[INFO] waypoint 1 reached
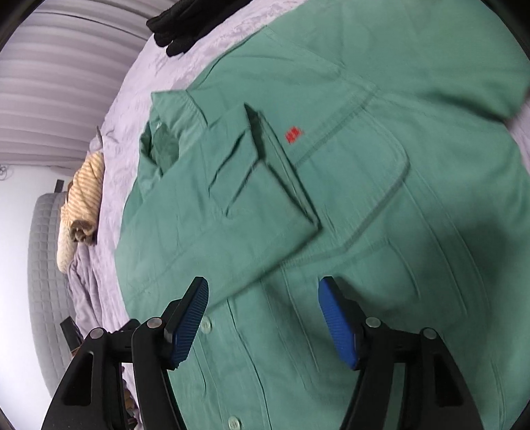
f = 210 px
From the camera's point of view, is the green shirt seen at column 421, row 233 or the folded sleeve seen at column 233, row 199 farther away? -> The folded sleeve, it's more distant.
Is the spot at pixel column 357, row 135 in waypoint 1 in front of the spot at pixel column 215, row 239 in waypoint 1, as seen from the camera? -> yes
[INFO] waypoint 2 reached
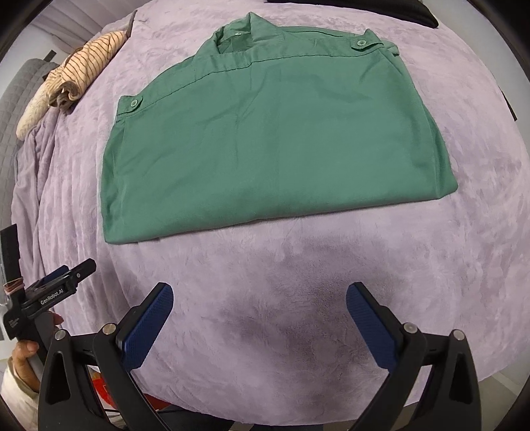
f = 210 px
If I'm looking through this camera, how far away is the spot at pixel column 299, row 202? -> Maybe 20.1 centimetres.
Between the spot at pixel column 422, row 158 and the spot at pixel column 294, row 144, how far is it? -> About 16.0 centimetres.
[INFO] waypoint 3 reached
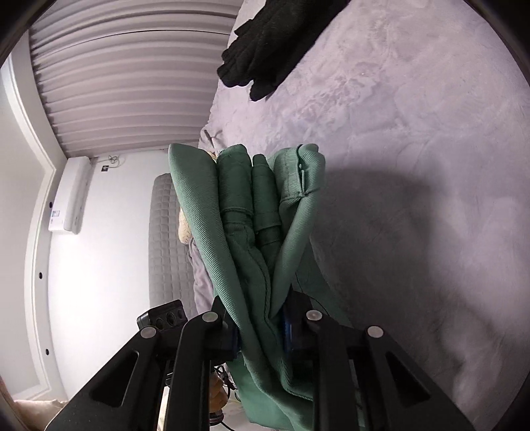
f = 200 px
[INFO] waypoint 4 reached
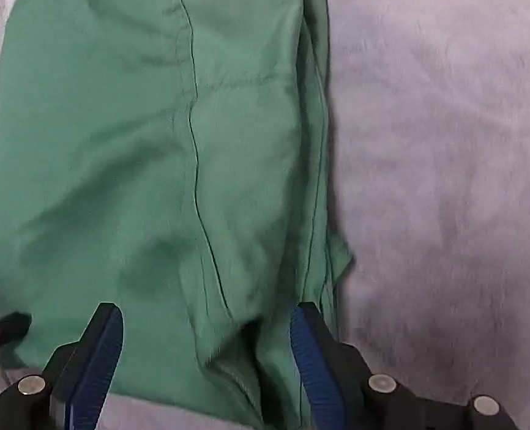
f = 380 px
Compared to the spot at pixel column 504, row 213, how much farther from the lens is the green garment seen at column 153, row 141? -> By about 4.1 centimetres.
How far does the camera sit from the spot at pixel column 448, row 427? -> It's about 6.5 centimetres away.
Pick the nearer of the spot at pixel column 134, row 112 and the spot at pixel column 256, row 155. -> Going with the spot at pixel column 256, row 155.
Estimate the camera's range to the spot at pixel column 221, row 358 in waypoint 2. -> Its depth is about 18.9 centimetres.
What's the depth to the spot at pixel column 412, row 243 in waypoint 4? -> 15.3 centimetres from the camera.
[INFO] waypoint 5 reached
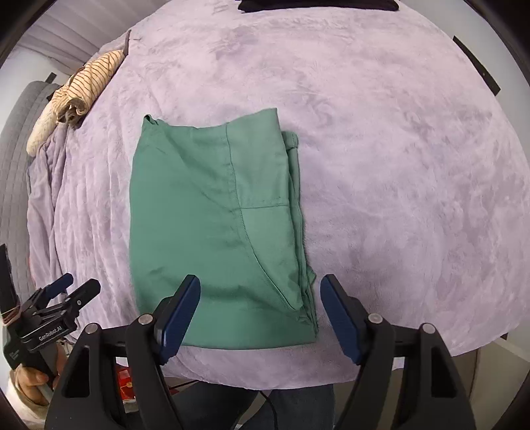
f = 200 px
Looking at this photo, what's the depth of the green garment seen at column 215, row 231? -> It's 22.4 centimetres away.
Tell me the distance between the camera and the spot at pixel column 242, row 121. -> The camera is 22.8 centimetres from the spot at pixel column 242, row 121.
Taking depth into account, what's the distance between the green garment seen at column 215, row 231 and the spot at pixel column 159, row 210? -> Roughly 8.8 centimetres.
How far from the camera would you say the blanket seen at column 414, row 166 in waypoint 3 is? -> 10.7 centimetres, roughly.
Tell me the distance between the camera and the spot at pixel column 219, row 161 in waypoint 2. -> Around 23.0 centimetres.
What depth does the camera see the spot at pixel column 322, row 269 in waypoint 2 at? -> About 19.0 centimetres from the camera.
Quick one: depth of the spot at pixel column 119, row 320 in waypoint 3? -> Somewhere near 133.8 centimetres.
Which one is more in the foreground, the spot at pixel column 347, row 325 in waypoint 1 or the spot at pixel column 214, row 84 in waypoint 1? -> The spot at pixel column 347, row 325 in waypoint 1 sits closer.
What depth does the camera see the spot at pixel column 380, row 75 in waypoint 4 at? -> Looks like 16.8 centimetres.
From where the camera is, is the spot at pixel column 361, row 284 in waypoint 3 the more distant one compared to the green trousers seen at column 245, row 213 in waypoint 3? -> yes
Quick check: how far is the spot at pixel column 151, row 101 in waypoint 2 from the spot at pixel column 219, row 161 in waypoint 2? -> Estimated: 20.2 centimetres.
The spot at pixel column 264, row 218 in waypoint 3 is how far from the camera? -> It's about 9.9 centimetres away.
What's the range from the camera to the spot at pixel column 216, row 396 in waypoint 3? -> About 19.1 centimetres from the camera.
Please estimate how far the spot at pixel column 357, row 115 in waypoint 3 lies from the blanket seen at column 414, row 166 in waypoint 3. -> Just about 7.9 centimetres.
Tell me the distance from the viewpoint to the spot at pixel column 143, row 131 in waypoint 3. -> That's 168.3 centimetres.
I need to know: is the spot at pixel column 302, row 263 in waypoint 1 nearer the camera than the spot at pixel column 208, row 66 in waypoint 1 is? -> yes
